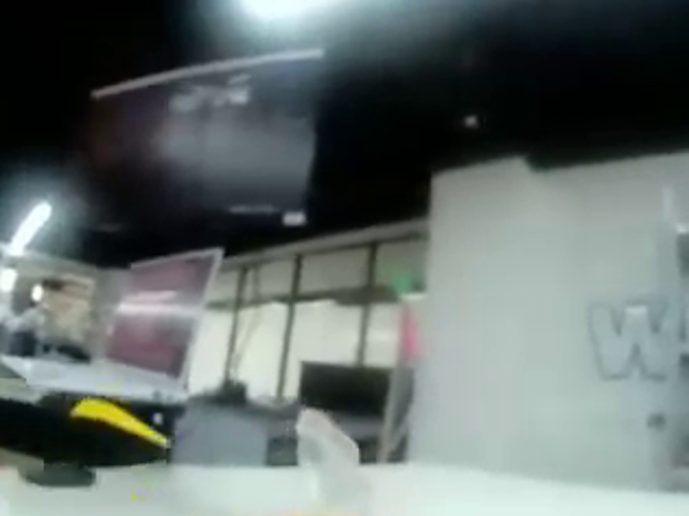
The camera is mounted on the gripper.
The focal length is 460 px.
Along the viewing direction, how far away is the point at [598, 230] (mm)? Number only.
2568
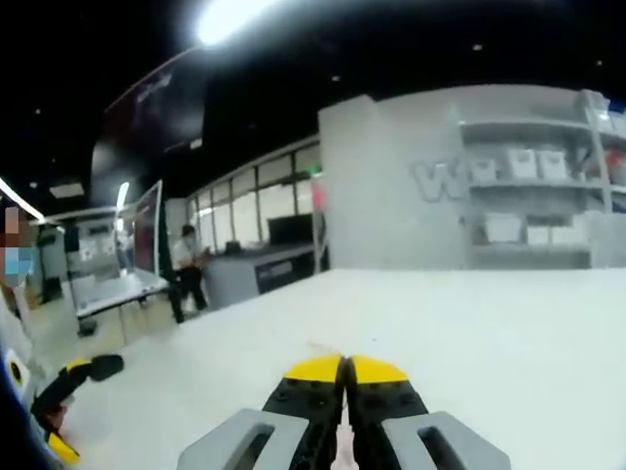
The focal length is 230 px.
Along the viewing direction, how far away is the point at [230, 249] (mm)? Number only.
2585
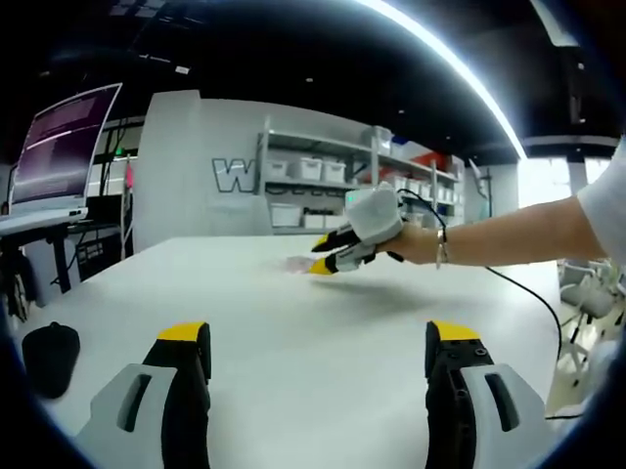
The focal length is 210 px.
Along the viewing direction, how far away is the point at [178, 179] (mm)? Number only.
2225
